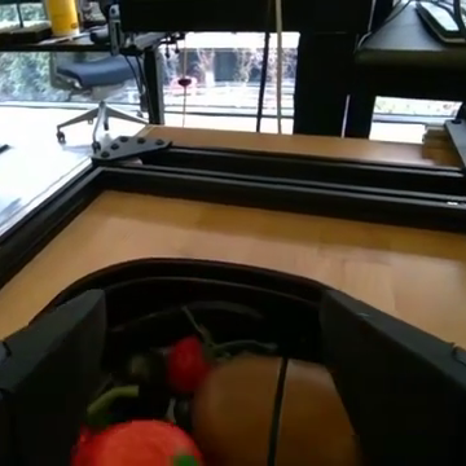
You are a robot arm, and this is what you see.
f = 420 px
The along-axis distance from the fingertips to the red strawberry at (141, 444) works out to 13 millimeters.
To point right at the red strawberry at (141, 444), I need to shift 22 millimeters left and 60 millimeters down.
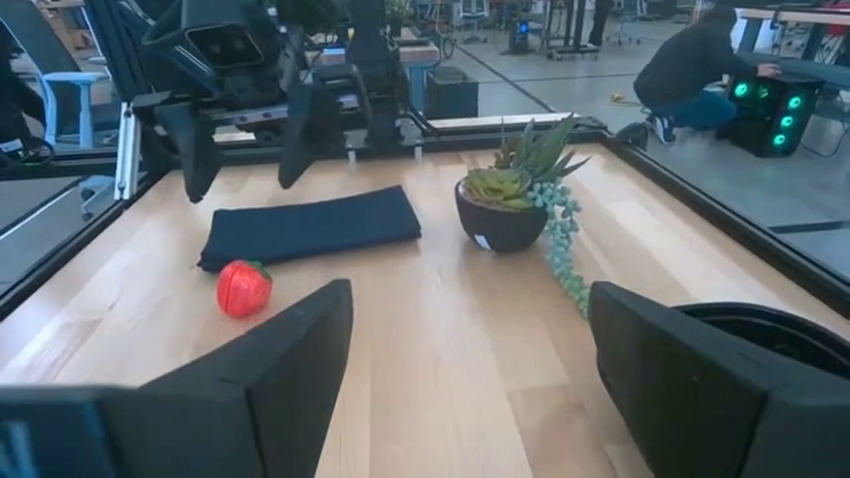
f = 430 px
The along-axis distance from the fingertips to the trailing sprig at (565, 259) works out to 272 millimeters.
